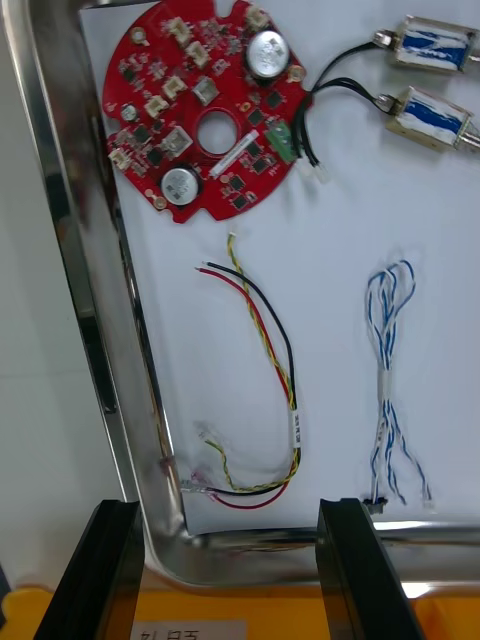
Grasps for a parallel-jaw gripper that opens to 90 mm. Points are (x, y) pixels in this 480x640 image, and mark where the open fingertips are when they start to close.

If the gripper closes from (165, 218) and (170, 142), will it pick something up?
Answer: Yes

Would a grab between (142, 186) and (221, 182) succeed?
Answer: Yes

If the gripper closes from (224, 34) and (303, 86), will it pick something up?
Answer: Yes

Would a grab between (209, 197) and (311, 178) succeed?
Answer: No

